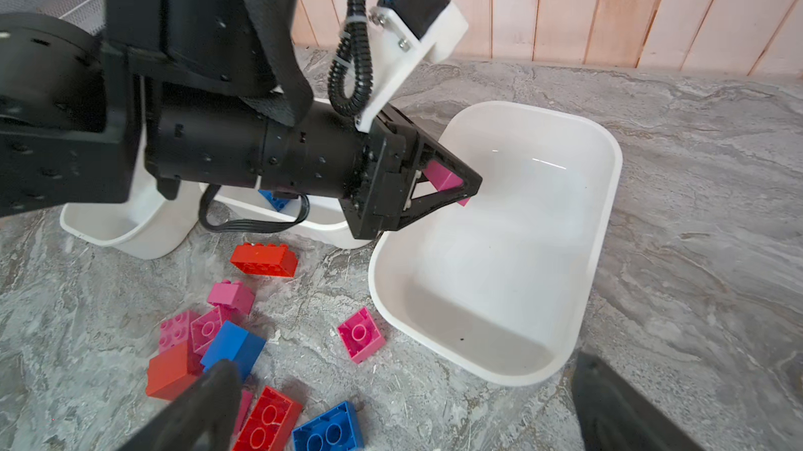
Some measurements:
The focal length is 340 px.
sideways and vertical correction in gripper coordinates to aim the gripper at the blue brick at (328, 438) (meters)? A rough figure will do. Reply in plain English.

In the tool frame, pointing the fingers straight at the blue brick at (328, 438) calls for a shift of 0.05 m left and 0.20 m down.

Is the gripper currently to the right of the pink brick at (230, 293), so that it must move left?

yes

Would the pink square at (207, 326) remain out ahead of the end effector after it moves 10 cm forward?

yes

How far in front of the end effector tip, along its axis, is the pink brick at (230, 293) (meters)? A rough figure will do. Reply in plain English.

The fingertips would come level with the pink brick at (230, 293) after a forward move of 0.20 m.

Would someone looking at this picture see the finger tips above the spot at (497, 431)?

Yes.

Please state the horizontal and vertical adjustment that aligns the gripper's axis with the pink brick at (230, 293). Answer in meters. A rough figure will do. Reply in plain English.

The alignment correction needed for the pink brick at (230, 293) in the gripper frame is 0.17 m left and 0.16 m down.

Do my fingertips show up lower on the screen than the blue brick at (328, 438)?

No.

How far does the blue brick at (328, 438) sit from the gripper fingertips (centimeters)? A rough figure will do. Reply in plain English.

The distance separating the blue brick at (328, 438) from the fingertips is 22 cm.

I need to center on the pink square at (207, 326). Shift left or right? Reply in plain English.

From the hand's current position, the pink square at (207, 326) is to the left.

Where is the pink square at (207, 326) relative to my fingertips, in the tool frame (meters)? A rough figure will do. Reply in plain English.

The TCP reaches the pink square at (207, 326) after a tool-frame translation of 0.19 m left, 0.19 m down and 0.18 m forward.

